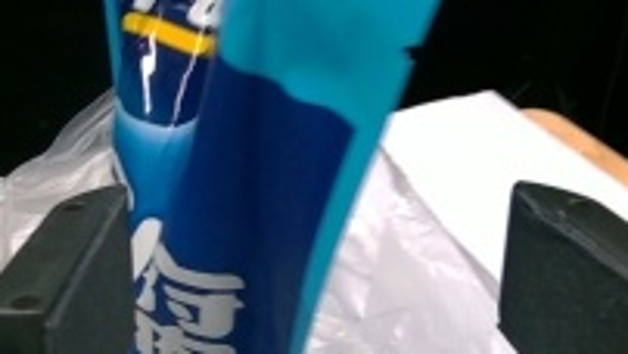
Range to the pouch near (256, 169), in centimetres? Somewhere near 12 centimetres.
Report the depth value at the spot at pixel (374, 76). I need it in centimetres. The spot at pixel (374, 76) sits about 9 centimetres away.
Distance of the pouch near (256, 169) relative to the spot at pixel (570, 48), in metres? I'd say 1.46 metres.
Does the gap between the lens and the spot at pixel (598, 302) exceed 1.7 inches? yes
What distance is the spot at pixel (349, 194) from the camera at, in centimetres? It's about 10 centimetres away.
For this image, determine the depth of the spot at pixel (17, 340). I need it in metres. 0.06 metres or so.
